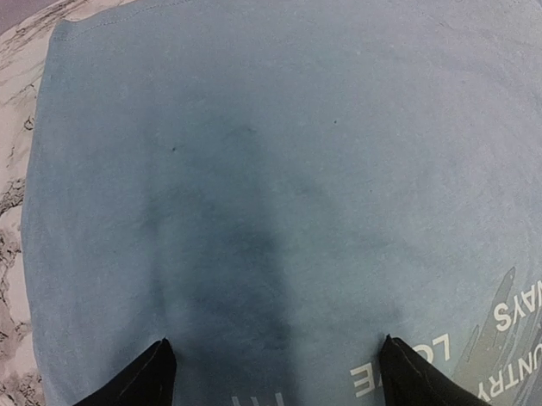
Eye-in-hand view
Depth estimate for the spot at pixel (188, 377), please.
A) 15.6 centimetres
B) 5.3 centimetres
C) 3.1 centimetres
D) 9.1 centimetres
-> D) 9.1 centimetres
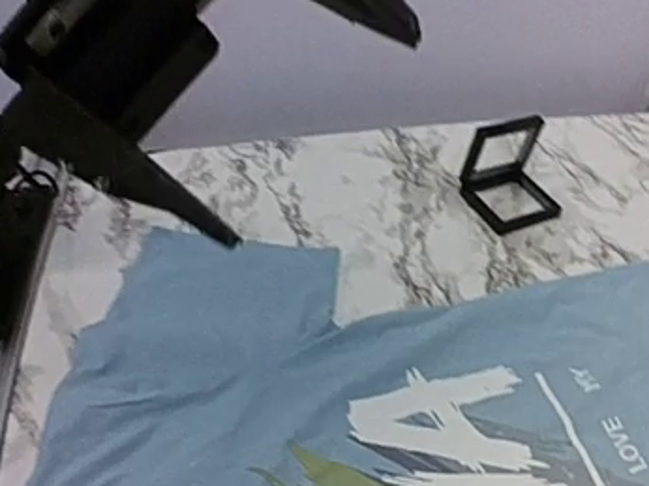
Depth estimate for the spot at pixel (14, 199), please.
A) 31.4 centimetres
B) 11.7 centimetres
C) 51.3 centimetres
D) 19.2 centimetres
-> C) 51.3 centimetres
